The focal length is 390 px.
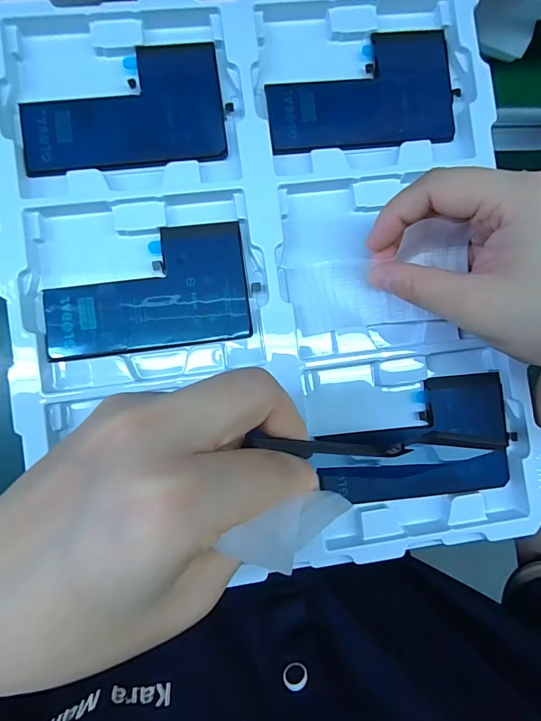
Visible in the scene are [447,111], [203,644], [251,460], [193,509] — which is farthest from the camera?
[447,111]

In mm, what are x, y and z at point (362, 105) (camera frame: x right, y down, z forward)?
(53, -148, 228)

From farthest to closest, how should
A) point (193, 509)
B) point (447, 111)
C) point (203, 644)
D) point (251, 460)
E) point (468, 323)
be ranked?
point (447, 111) > point (203, 644) > point (468, 323) > point (251, 460) > point (193, 509)

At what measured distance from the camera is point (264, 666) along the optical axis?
0.196 m

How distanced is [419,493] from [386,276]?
122 millimetres

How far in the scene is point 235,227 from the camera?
0.222 meters

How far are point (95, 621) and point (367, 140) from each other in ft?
0.830

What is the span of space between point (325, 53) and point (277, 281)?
0.464 ft

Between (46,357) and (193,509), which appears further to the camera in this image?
(46,357)

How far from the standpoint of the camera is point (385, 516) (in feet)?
0.727

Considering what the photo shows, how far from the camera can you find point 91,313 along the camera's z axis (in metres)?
0.212

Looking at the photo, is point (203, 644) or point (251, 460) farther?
point (203, 644)

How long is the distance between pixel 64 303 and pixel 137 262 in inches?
1.74

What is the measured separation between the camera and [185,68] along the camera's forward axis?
0.221 meters

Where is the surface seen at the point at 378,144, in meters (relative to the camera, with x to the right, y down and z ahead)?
(0.063, -0.125, 0.228)

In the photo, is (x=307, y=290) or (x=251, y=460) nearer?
(x=251, y=460)

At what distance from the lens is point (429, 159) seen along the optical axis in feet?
0.750

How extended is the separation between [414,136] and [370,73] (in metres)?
0.045

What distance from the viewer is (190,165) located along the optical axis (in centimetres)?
21.9

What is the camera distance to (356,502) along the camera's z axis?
22.2cm

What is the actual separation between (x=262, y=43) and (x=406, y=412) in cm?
23.0

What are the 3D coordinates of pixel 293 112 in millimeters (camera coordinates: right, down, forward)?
(13, -141, 224)

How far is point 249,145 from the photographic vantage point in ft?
0.709
